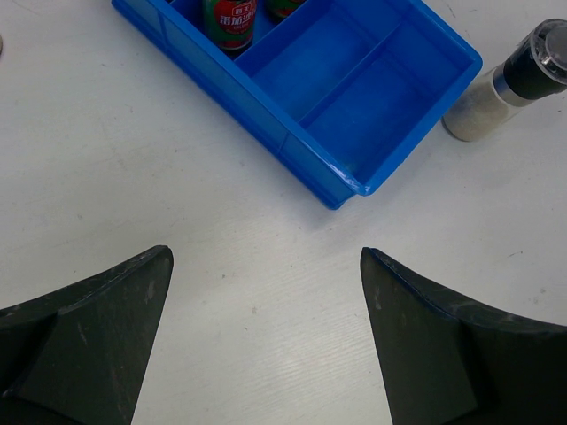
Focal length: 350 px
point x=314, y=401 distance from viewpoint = 13.1 in
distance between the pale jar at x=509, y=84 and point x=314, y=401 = 14.0 in
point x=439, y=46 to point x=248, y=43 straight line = 7.8 in
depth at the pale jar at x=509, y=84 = 12.8 in
